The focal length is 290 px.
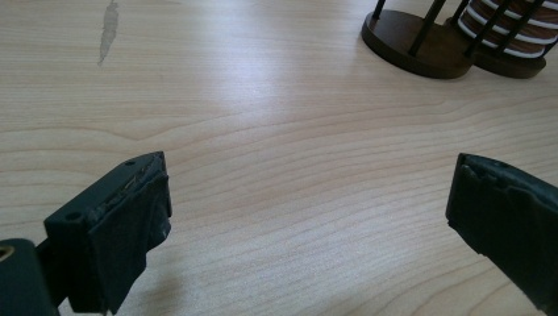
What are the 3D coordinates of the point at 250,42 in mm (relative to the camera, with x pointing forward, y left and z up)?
(228, 23, 92)

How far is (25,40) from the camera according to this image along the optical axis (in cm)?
17.9

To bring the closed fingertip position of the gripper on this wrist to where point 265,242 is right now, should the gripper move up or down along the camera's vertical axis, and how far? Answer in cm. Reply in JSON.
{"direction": "down", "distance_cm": 3.4}

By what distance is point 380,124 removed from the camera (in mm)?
190

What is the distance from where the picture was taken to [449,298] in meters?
0.120

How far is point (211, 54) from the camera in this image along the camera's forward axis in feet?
0.678

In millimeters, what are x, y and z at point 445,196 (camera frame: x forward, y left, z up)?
(158, -92, -21)

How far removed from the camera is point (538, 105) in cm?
25.1

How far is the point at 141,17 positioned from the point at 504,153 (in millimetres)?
286

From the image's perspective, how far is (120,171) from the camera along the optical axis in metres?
0.072

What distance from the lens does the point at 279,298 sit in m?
0.108

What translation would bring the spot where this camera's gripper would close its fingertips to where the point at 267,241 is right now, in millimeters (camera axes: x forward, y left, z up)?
(10, 15, -34)

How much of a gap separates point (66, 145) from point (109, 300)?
0.345ft

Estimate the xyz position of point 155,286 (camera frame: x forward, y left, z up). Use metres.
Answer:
(0.103, 0.045, -0.046)

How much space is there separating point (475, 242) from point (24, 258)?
0.349 ft

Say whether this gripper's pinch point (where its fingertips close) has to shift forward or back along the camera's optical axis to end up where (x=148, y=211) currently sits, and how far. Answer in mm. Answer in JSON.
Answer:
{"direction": "back", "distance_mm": 38}

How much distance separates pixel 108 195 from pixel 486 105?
274 millimetres

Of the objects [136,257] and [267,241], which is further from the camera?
[267,241]

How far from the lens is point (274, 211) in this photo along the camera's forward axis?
132 millimetres

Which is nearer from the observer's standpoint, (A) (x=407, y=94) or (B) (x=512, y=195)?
(B) (x=512, y=195)

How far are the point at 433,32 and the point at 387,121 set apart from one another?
0.517ft

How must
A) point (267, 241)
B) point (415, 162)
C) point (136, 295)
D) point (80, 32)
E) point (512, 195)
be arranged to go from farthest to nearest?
point (80, 32), point (415, 162), point (267, 241), point (136, 295), point (512, 195)

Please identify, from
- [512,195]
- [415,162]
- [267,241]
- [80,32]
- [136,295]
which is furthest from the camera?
[80,32]

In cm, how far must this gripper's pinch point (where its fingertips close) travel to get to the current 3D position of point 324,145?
5.8

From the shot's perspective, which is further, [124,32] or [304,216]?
[124,32]

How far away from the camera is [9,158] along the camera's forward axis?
0.125m

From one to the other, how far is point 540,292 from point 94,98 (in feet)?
0.648
